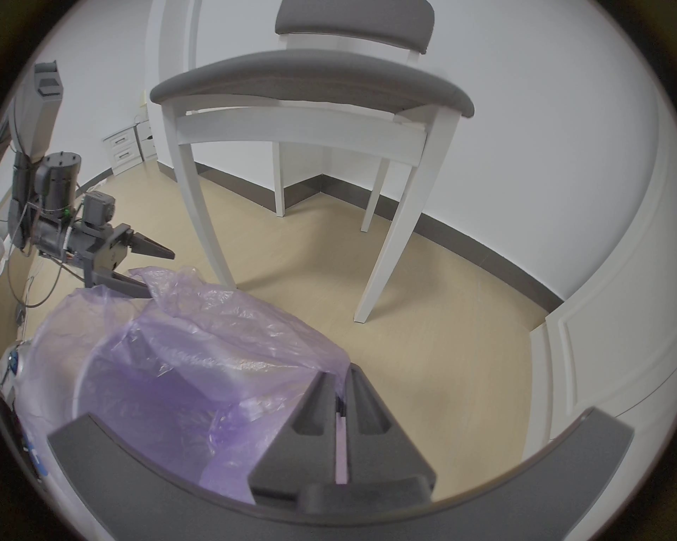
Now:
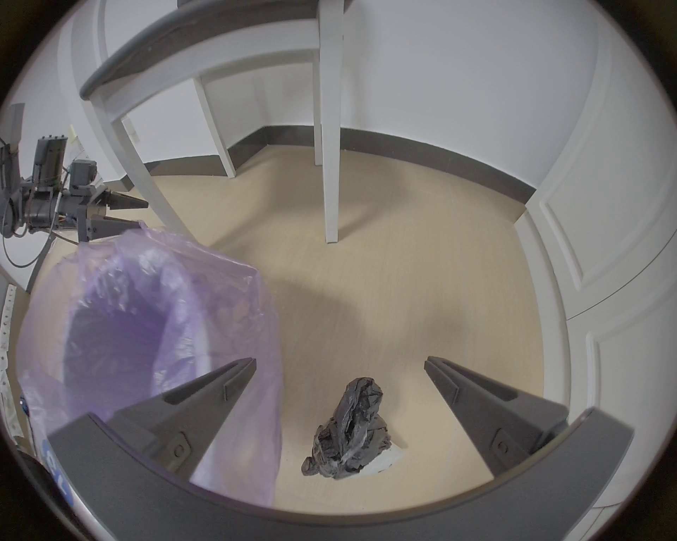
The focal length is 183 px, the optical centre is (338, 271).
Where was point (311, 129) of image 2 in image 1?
[367, 193]
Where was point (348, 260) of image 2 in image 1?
[369, 345]
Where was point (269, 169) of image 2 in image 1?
[317, 219]
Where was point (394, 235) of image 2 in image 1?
[417, 329]
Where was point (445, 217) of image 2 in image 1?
[468, 318]
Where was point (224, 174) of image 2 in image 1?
[274, 211]
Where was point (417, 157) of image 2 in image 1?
[456, 246]
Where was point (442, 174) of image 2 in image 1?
[475, 267]
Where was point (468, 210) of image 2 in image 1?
[491, 312]
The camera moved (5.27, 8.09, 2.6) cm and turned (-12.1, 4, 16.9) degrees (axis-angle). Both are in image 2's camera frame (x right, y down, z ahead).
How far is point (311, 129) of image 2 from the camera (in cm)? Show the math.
Same point in image 1: (367, 193)
Lens distortion: too large to triangulate
Depth ≈ 62.1 cm
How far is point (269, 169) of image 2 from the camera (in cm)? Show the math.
Same point in image 1: (317, 219)
Lens distortion: too large to triangulate
Depth ≈ 59.3 cm
